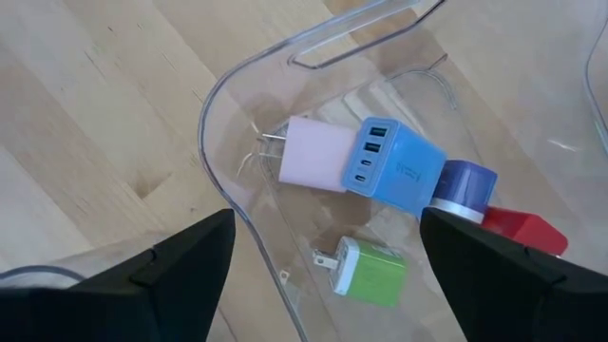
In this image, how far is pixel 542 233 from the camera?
168mm

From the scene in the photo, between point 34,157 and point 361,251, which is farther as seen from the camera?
point 34,157

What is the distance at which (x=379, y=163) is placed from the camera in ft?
0.56

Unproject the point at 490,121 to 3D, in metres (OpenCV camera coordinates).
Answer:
(0.138, -0.035, 0.224)

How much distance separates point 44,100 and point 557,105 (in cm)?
36.7

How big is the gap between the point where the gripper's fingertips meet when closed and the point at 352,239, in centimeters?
9.8

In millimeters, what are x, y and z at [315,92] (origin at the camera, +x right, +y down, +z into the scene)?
(10, -54, 219)

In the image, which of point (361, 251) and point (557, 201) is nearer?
point (361, 251)

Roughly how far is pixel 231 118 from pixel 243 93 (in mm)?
19

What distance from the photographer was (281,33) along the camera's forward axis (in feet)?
0.71

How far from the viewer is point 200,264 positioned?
0.08 metres

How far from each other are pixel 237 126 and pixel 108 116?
0.09m

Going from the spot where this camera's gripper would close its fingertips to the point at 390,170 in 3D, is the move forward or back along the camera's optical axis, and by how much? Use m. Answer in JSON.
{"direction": "forward", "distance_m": 0.062}

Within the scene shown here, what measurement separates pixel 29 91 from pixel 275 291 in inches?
8.60

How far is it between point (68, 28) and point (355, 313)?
28.3 centimetres

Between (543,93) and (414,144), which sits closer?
(414,144)

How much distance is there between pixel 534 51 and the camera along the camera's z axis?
0.738 feet

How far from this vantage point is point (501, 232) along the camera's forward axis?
17.7 cm

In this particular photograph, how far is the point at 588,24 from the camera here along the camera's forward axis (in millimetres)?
226

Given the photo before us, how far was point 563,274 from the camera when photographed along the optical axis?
2.42 inches

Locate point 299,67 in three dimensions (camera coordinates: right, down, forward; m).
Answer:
(-0.002, -0.072, 0.218)

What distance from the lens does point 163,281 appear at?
0.06 metres

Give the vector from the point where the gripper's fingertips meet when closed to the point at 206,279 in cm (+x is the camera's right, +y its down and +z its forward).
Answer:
(-3.6, 1.1, -2.6)

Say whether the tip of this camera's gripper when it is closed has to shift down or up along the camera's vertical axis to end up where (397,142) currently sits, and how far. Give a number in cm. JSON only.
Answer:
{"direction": "up", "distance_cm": 3.3}
